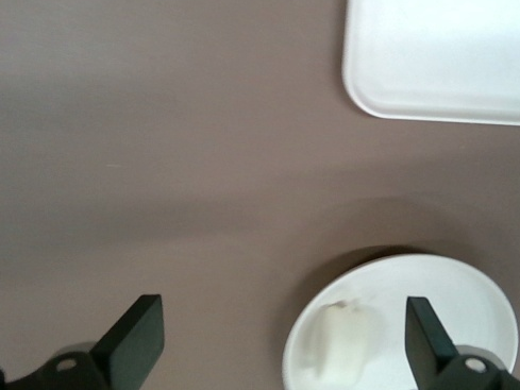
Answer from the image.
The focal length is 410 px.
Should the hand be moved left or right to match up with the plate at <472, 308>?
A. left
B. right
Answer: B. right
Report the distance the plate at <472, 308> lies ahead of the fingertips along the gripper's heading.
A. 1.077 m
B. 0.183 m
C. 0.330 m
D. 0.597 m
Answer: B. 0.183 m
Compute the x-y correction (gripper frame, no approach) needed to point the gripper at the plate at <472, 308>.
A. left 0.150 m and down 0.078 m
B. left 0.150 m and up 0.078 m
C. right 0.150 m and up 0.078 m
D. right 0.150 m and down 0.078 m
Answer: D. right 0.150 m and down 0.078 m
